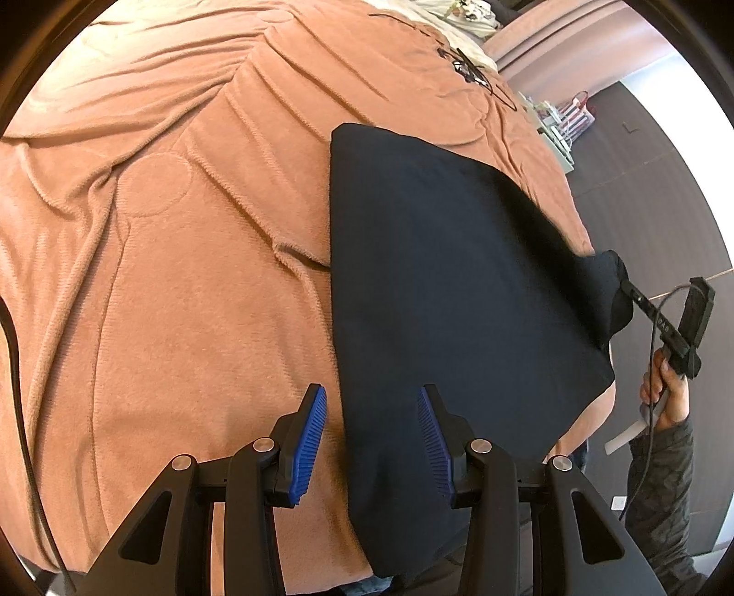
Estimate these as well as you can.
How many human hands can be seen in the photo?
One hand
How far is point (455, 125) from me, looking through this camera, in millimeters?
320
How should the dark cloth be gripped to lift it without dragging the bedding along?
Pinch only its edge, then lift gently
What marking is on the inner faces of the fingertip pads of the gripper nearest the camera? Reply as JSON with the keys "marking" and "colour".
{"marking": "ridges", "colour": "blue"}
